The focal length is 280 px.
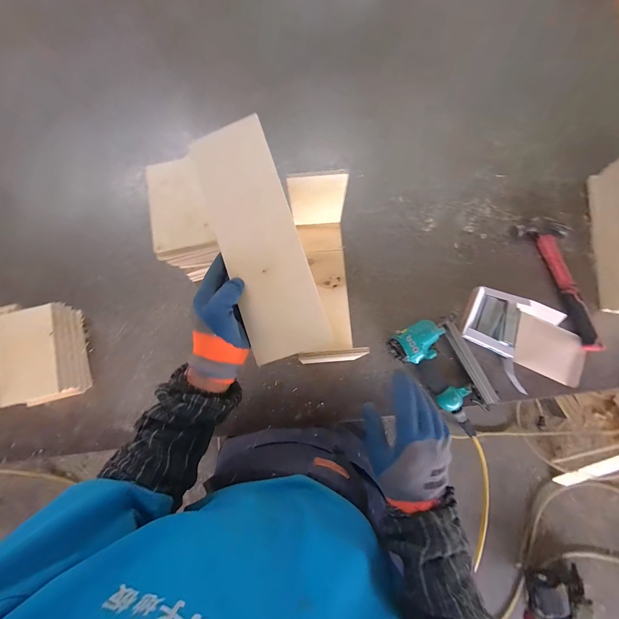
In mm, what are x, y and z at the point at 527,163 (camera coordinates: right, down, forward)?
(589, -393, 741)

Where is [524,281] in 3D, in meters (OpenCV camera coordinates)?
(0.505, -0.065, 0.646)

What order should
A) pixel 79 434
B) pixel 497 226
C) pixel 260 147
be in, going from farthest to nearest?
pixel 497 226
pixel 79 434
pixel 260 147

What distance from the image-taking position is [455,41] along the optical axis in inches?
34.55

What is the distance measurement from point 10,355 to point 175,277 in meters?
0.34

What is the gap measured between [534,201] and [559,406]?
3.680ft

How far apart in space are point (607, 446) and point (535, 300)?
3.824ft

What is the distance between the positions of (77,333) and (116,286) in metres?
0.14

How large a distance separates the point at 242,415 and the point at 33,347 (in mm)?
437

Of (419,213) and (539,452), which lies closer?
(419,213)

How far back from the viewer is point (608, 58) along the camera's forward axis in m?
0.77

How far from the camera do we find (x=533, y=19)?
2.768ft

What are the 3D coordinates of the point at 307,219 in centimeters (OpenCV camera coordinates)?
(-0.5, -21.3, 64.9)

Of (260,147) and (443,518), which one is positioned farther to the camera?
(260,147)

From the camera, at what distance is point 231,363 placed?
1.238ft

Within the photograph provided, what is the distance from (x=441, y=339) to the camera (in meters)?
0.62

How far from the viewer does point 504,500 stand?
1.28m

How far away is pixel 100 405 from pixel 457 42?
1.46 m

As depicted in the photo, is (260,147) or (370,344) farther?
(370,344)

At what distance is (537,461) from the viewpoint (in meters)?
1.28

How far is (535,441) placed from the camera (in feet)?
4.35

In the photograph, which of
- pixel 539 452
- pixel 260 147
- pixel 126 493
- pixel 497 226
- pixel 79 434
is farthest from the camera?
pixel 539 452

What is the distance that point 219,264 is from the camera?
40.0 cm
